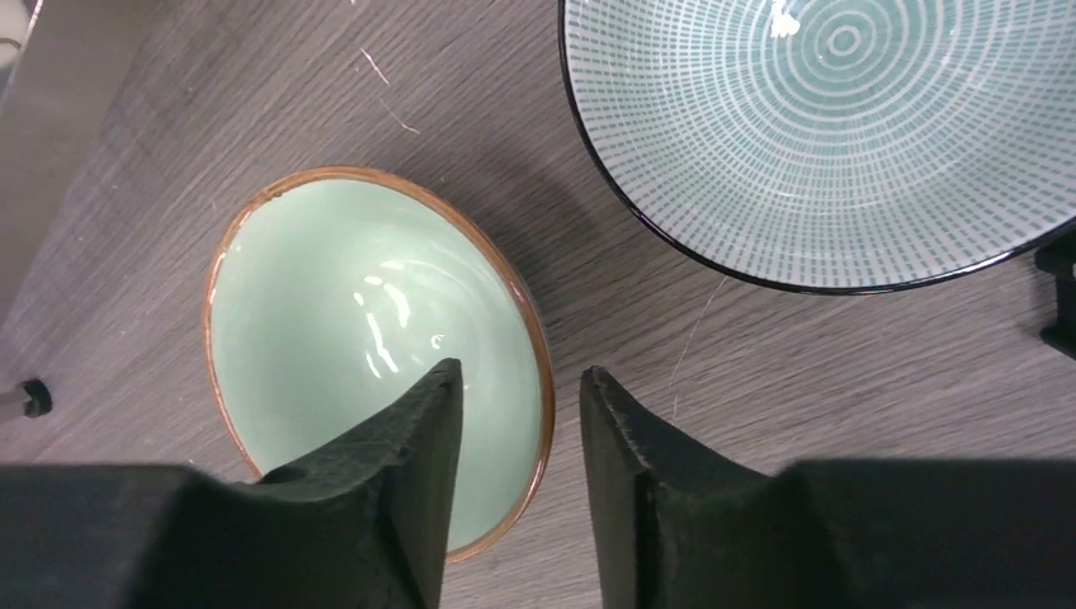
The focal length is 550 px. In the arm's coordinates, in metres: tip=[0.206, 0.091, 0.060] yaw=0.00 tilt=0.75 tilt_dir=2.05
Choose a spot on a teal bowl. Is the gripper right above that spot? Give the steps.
Teal bowl: pixel (368, 288)
Where the gripper would land: (524, 374)
Gap right in the image: about -0.058 m
Gap up in the image: about 0.019 m
Image right, in the arm's axes = (cos(yaw), sin(yaw)) = (cos(0.00), sin(0.00)) = (1.000, 0.000)
Image up, in the arm's axes = (-sin(yaw), cos(yaw)) = (0.000, 1.000)
Move = gap right * image right + gap up * image up = -0.058 * (1.000, 0.000) + 0.019 * (0.000, 1.000) = (-0.058, 0.019) m
Target = tip + move = (0.206, 0.091) + (-0.058, 0.019) = (0.148, 0.110) m
Length of the move = sqrt((-0.058)^2 + 0.019^2) = 0.061 m
Lined up (within 0.02 m)? 0.061 >= 0.02, so no
